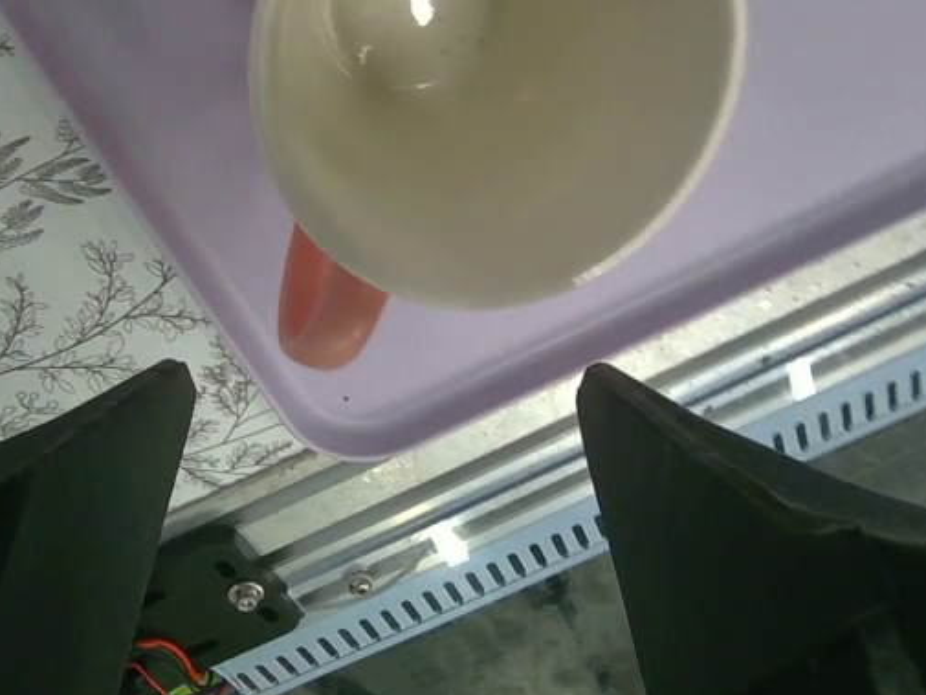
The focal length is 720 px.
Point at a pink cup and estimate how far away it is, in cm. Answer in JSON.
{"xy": [497, 57], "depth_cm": 19.2}
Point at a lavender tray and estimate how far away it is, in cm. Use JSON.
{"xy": [910, 57], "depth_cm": 23.7}
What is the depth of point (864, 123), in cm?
24.7
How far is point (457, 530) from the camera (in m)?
0.32
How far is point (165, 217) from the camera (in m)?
0.22
